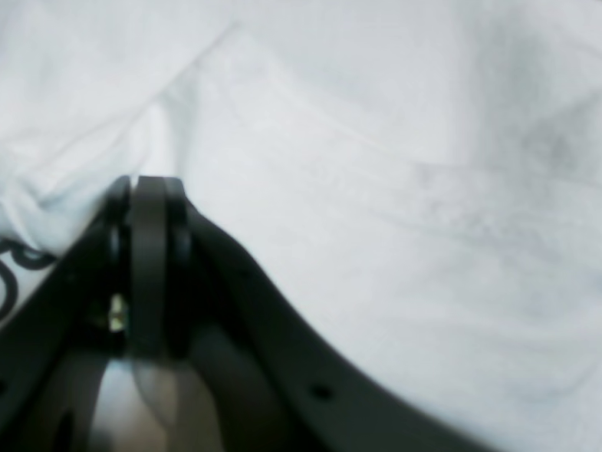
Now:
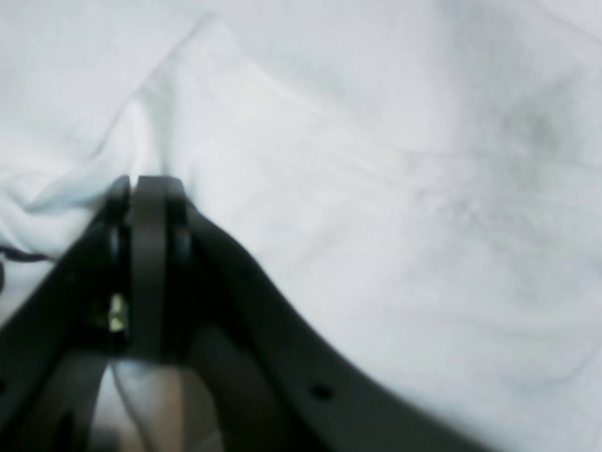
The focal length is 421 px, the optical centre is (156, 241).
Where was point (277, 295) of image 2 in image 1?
on the gripper
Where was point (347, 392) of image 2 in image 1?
on the gripper
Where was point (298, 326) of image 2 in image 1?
on the gripper
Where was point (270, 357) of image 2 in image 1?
on the gripper
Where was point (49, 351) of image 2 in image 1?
on the gripper
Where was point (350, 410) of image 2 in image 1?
on the gripper
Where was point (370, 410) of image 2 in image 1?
on the gripper
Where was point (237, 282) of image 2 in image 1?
on the gripper
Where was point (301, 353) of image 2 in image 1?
on the gripper
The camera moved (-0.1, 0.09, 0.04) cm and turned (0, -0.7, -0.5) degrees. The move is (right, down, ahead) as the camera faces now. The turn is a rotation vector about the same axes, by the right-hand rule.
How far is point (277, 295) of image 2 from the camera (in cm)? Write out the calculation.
In image 1: it moves with the camera, so can't triangulate
Depth by eye ≈ 7.8 cm
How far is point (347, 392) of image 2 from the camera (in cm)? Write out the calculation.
In image 1: it moves with the camera, so can't triangulate
Depth by eye ≈ 5.8 cm
